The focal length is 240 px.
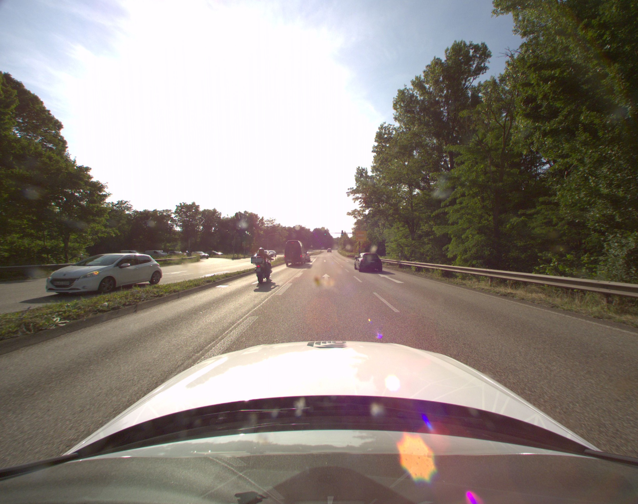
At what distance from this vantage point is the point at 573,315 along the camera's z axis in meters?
5.48

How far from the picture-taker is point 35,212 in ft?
59.8

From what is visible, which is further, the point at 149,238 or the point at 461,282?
the point at 149,238

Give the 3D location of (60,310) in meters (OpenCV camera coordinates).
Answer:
(-5.94, 1.33, 5.39)

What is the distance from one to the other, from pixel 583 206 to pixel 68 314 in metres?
14.6

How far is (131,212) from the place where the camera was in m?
71.8

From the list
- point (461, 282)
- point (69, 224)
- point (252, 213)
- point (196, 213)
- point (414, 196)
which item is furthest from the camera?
point (252, 213)

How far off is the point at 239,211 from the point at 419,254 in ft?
210

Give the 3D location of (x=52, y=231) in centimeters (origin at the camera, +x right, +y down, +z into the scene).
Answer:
(-2059, -139, 1810)

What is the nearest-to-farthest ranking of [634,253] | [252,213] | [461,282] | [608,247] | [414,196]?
[634,253] → [608,247] → [461,282] → [414,196] → [252,213]

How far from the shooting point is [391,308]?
6.36 meters

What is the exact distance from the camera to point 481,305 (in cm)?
654

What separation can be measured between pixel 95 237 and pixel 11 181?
9.04m

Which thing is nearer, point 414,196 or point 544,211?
point 544,211

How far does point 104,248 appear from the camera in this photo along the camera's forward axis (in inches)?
2706

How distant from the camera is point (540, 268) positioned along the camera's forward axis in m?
9.87

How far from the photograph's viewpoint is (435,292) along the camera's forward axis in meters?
8.79

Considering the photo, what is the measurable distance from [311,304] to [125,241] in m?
87.0

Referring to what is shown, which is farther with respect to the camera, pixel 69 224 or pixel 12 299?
pixel 69 224

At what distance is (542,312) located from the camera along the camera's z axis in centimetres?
571

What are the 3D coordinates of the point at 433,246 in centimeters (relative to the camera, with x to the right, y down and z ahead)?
(1091, -35, 2371)

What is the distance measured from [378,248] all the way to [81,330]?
69641 mm

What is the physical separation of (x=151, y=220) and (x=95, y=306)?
78.5 meters
